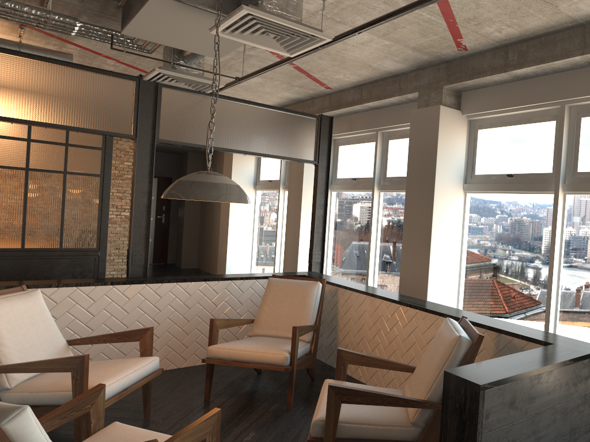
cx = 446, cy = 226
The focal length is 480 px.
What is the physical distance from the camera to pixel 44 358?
3.04 meters

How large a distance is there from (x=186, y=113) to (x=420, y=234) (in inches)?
109

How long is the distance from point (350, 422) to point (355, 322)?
195 cm

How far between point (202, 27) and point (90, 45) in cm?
239

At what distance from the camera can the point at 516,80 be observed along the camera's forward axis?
4.48 metres

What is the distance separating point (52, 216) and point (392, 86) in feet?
12.8

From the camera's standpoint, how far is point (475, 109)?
192 inches

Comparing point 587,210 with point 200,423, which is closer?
point 200,423

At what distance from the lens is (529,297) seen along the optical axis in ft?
14.8

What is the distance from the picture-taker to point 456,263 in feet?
16.7

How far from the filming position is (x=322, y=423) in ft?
8.31

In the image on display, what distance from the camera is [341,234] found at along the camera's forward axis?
6932mm

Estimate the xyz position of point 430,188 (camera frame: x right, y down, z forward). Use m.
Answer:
(-0.17, -0.38, 4.84)

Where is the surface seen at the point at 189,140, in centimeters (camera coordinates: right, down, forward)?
(-272, -90, 506)

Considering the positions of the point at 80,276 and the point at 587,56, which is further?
the point at 80,276

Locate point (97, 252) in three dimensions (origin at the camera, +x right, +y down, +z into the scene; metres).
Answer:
(-3.94, 0.31, 5.41)

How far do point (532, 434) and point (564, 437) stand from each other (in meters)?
0.33

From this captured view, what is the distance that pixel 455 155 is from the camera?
4.97m

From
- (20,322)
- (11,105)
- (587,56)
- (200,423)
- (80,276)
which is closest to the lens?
(200,423)

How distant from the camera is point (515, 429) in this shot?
2.30 metres

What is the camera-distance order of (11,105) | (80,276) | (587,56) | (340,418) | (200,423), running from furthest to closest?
(80,276) > (11,105) > (587,56) > (340,418) > (200,423)

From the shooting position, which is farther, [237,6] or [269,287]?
[269,287]

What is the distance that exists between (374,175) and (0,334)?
403 centimetres
